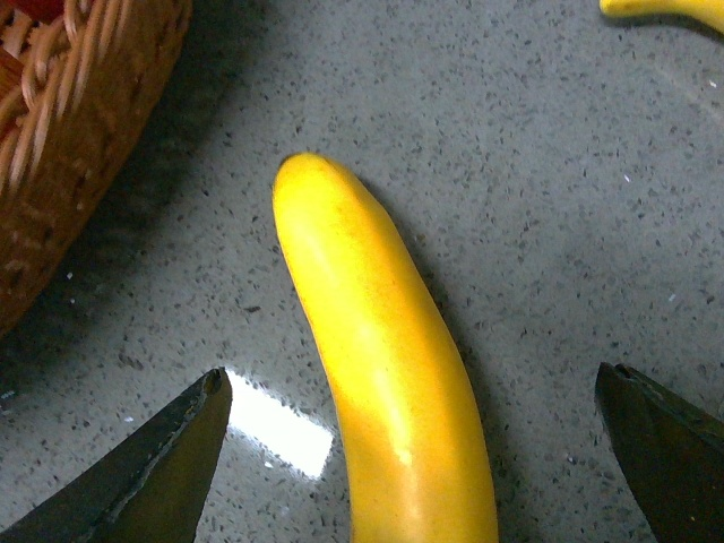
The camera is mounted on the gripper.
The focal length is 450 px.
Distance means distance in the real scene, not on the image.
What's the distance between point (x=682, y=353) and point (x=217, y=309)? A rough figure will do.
16 cm

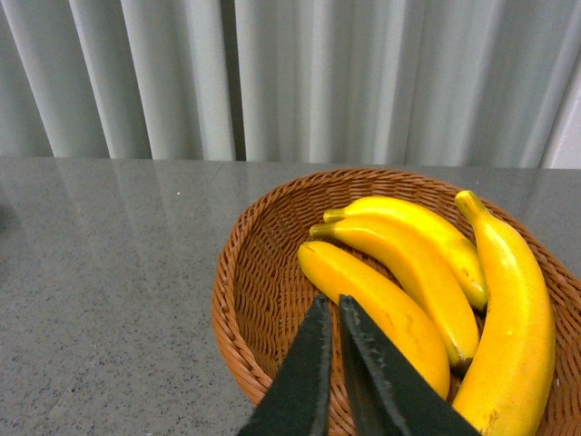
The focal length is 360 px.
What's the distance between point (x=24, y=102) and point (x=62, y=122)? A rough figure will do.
9 cm

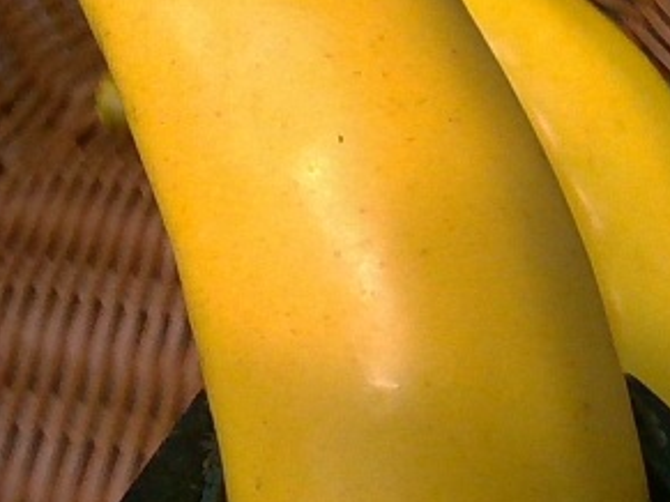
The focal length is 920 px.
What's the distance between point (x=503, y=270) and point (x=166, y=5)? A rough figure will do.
4 cm

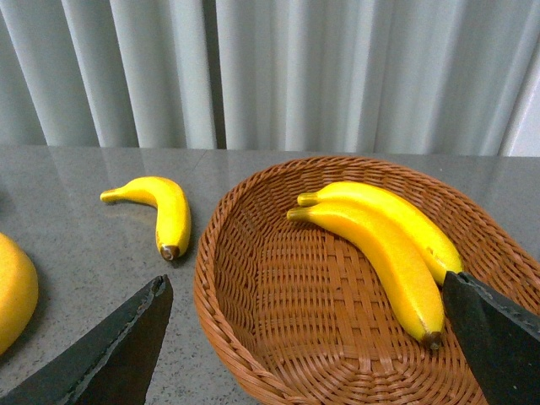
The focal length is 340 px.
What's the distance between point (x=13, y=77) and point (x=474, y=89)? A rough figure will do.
86 cm

